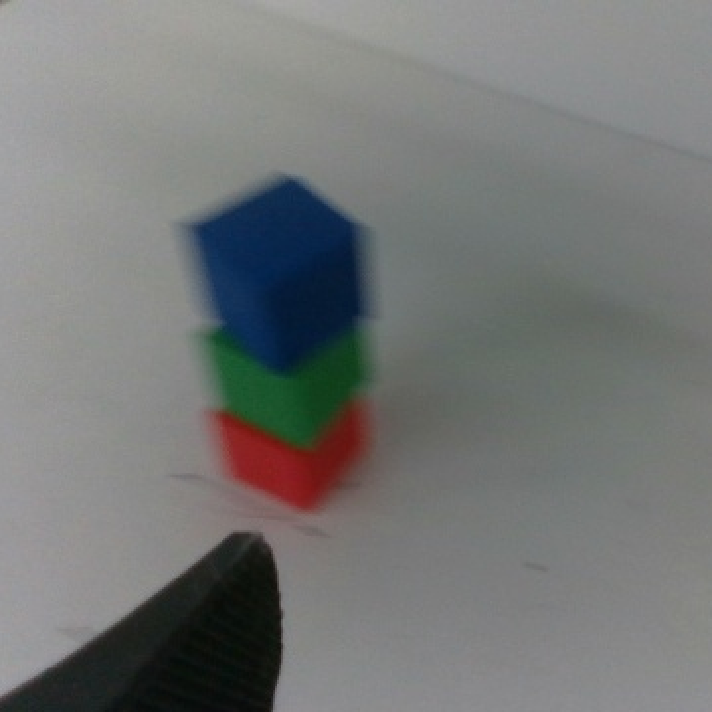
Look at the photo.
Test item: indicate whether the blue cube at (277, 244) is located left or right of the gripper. left
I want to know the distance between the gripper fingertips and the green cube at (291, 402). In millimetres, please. 262 mm
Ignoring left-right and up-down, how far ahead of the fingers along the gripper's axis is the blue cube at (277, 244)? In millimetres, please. 233 mm
